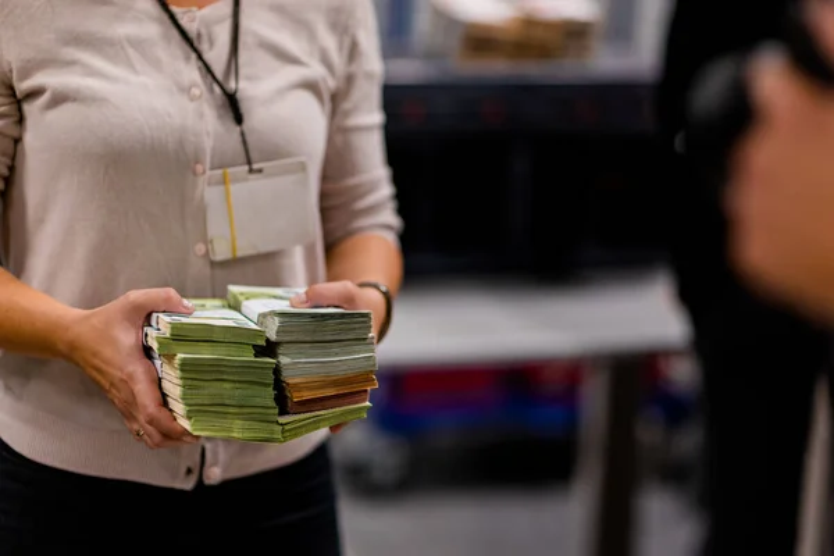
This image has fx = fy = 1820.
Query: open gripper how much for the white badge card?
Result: roughly 10 cm
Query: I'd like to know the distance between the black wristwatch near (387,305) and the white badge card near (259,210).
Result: Straight line: 15 cm.
